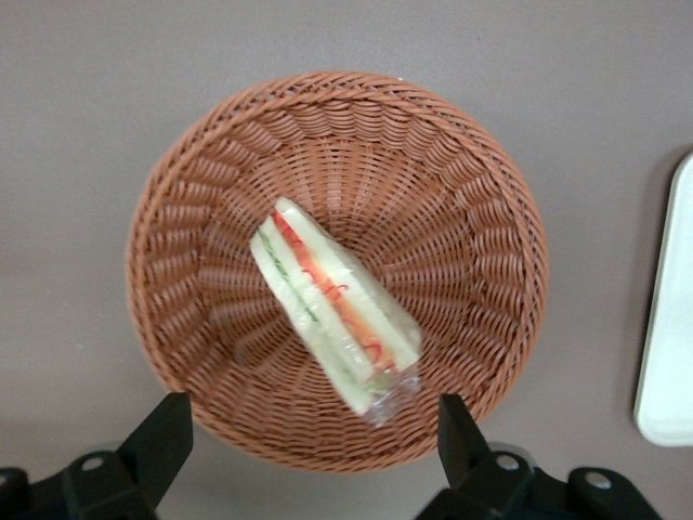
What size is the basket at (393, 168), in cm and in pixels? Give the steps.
Real size: about 28.7 cm
Edges: (127, 272), (547, 272)
Apparent size = 547 - 127 = 420 px
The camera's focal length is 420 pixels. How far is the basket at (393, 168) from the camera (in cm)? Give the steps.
Distance = focal length * real size / apparent size = 420 * 28.7 / 420 = 28.7 cm
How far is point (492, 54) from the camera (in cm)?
30.4
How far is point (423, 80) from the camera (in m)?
0.31
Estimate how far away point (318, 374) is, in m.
0.35
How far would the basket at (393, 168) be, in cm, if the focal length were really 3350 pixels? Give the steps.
Distance = focal length * real size / apparent size = 3350 * 28.7 / 420 = 228.9 cm
